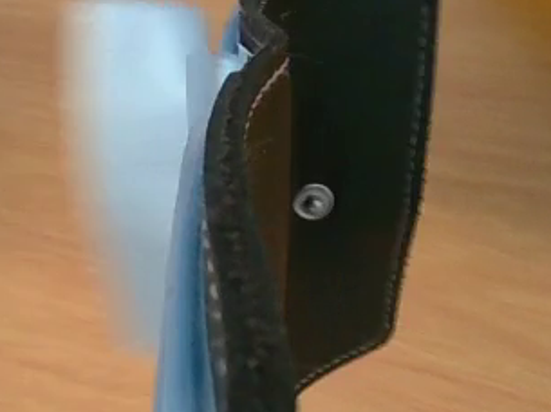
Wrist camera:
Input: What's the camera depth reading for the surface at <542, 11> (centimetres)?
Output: 32.3 cm
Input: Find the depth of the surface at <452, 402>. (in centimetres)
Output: 28.5 cm
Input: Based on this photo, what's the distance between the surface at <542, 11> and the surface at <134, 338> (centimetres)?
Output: 22.8 cm
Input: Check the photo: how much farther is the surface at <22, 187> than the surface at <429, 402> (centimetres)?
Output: 7.3 cm
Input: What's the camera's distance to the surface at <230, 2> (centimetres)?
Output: 36.1 cm
